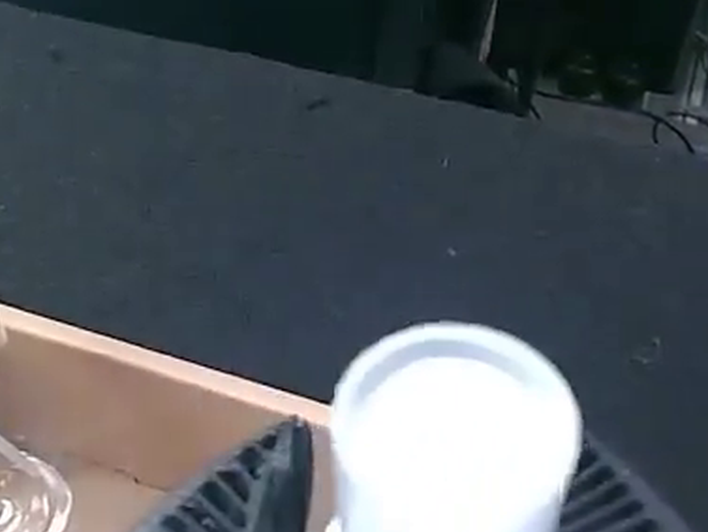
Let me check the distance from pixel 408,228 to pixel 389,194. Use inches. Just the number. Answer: 0.7
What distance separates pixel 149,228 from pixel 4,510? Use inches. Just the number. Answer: 4.3
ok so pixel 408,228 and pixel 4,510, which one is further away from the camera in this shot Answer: pixel 408,228
